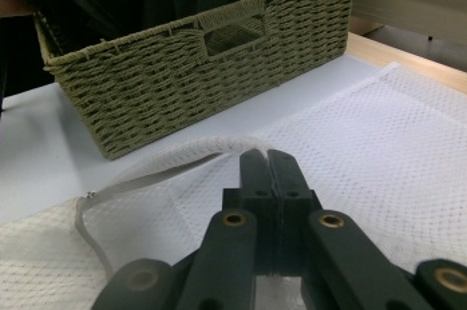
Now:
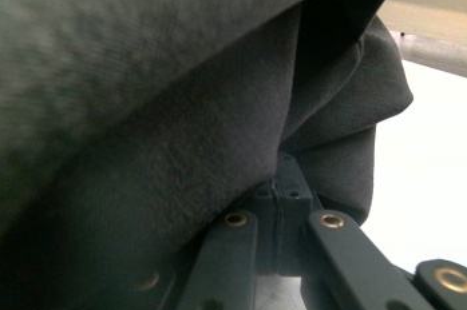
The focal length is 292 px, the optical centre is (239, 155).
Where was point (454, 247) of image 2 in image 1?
out of view
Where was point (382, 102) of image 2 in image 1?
moved
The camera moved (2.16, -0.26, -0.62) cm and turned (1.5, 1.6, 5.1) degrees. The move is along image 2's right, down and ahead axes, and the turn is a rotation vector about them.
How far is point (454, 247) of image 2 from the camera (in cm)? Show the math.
Same point in image 1: out of view, so can't triangulate
Depth ≈ 21.0 cm
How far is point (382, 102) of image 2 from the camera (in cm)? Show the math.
Same point in image 1: it moved, so can't triangulate
Depth ≈ 13.2 cm
